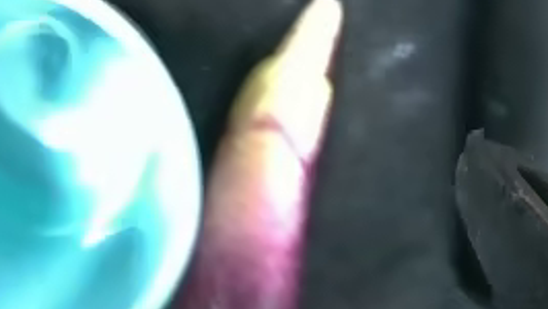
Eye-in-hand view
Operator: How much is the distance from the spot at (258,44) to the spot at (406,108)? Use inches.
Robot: 2.1 inches
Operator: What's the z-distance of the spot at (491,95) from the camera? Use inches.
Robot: 8.3 inches
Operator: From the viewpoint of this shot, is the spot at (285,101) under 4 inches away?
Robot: no
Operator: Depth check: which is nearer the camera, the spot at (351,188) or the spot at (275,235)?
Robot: the spot at (275,235)
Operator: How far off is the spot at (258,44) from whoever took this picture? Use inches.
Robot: 8.3 inches
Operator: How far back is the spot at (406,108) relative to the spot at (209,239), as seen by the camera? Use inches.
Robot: 1.3 inches
